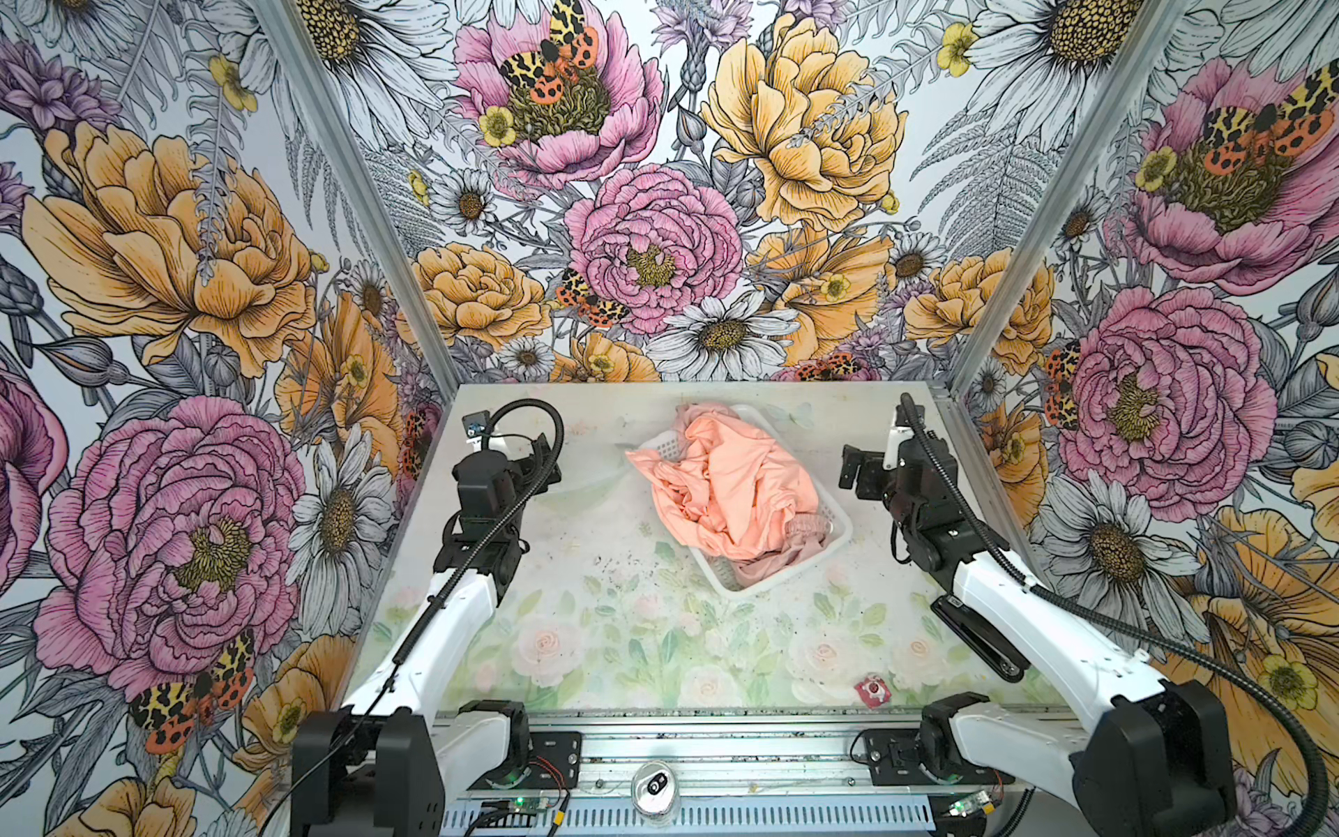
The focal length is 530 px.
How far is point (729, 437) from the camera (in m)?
0.937
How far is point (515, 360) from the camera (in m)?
1.227
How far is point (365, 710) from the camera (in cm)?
42.3
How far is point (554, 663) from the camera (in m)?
0.845
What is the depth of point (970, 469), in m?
1.120
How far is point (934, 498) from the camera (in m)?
0.621
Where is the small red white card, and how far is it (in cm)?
(873, 691), 76.5 cm
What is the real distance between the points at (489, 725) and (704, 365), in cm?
84.3
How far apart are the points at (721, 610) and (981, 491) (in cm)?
59.9
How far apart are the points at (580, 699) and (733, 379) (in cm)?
76.8
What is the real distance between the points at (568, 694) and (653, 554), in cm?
26.6
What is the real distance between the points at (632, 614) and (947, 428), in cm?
79.0
